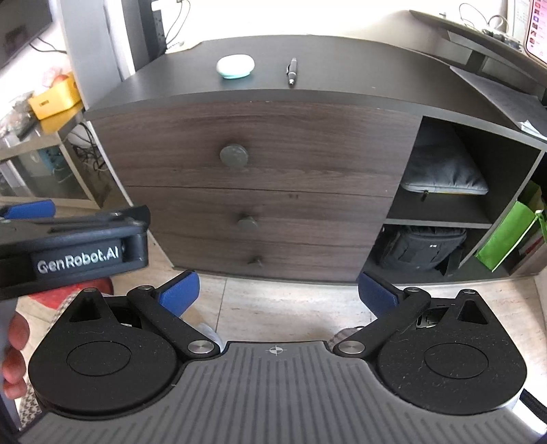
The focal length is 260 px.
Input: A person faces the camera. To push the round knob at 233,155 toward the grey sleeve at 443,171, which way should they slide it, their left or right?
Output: left
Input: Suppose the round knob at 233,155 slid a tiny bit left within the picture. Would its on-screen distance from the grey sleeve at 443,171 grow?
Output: yes
